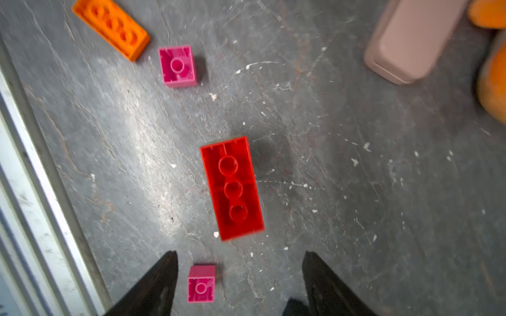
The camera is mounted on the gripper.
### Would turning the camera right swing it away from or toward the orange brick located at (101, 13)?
Away from

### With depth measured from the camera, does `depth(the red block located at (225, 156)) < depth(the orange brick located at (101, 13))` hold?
Yes

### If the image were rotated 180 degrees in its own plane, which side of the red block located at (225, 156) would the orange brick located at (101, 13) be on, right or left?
Right

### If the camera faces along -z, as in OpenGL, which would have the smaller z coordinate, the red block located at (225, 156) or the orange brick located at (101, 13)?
The orange brick

